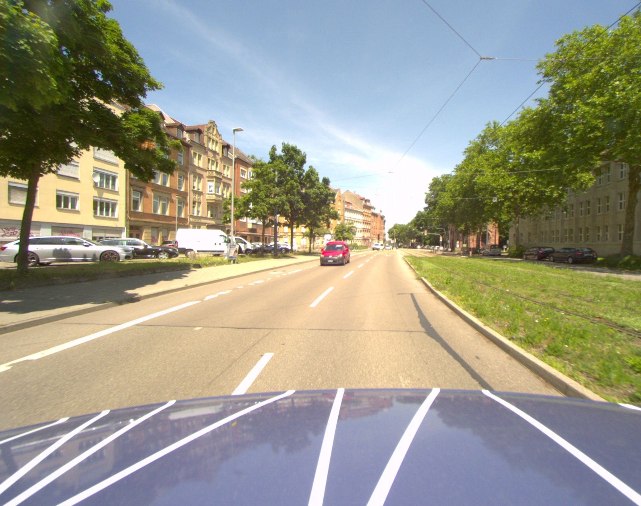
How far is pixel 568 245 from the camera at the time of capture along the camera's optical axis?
37.6 meters

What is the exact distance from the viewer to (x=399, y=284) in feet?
35.2

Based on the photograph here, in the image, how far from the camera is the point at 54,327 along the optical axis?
630 centimetres

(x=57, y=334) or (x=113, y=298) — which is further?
(x=113, y=298)

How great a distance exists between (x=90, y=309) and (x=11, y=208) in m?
22.6

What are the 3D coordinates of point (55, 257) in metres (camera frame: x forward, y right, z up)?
(14.20, -12.29, -0.20)

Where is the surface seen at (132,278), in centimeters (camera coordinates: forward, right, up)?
(1177, -736, -99)

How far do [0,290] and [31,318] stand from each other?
9.17ft

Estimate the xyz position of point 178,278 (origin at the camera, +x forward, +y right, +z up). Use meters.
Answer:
(12.58, -5.99, -1.08)

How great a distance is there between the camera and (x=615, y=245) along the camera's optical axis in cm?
2927

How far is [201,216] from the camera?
140 ft

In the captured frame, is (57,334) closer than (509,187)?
Yes

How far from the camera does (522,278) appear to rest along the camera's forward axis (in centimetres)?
1067

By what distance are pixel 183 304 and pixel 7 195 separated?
2353 cm

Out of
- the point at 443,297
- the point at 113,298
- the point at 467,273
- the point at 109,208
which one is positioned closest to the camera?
the point at 443,297

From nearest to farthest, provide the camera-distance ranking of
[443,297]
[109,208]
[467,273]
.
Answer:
[443,297]
[467,273]
[109,208]

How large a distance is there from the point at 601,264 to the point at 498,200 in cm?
1243

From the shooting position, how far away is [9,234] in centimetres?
2216

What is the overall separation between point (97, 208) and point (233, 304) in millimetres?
27807

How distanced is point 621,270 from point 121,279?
2723 cm

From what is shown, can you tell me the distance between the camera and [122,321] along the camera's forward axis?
263 inches

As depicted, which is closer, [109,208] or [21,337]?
[21,337]

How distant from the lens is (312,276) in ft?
48.6
